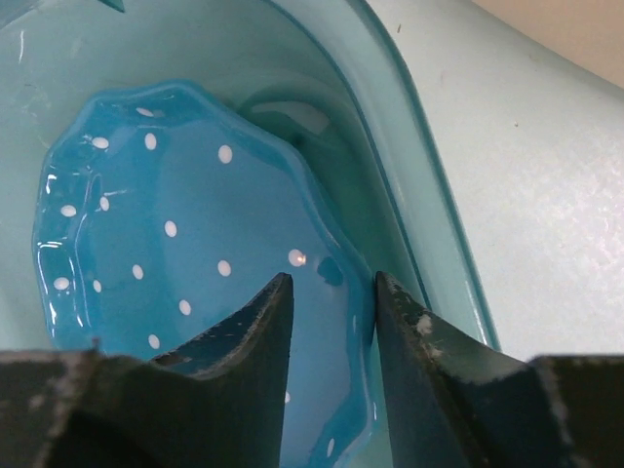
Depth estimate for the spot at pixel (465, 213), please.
approx. 177mm
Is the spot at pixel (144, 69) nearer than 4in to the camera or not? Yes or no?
no
